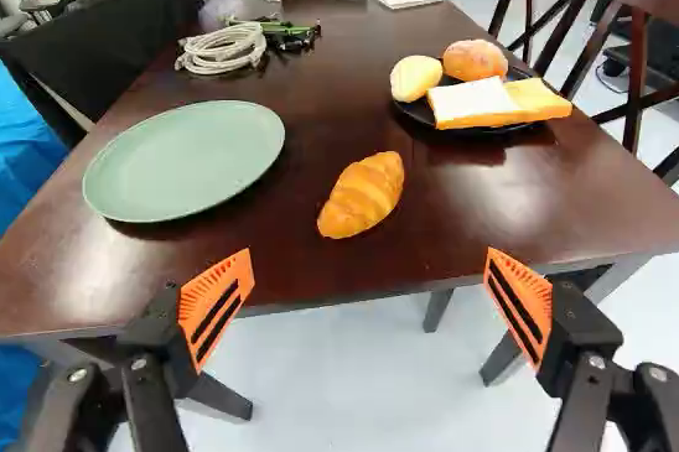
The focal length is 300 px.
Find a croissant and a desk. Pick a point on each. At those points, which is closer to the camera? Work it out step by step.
Croissant: at (363, 195), depth ≈ 30.1 cm
Desk: at (491, 199), depth ≈ 34.1 cm
Compare the depths: 30.1 < 34.1
Closer to the camera: croissant
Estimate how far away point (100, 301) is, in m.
0.27
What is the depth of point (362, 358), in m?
0.86
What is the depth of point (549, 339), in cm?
11.6
